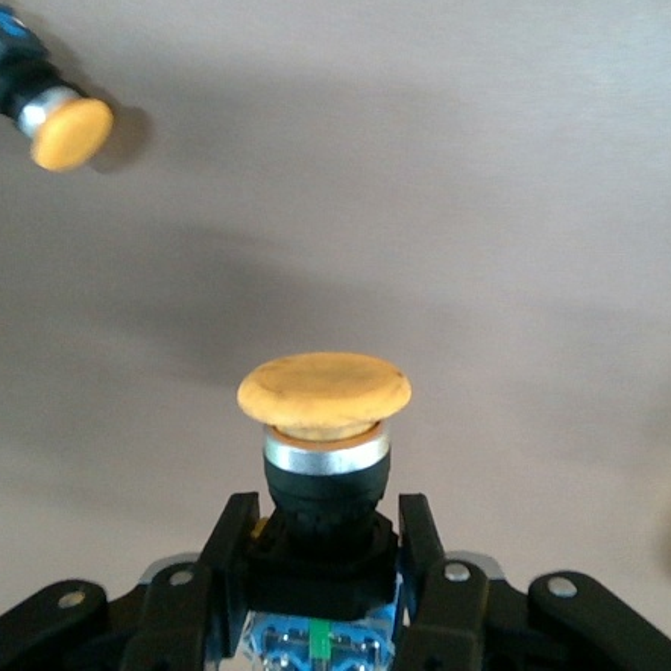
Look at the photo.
A ruler laid along the yellow button at column 76, row 131 would read about 38 mm.
The breadth of the yellow button at column 76, row 131 is about 26 mm.
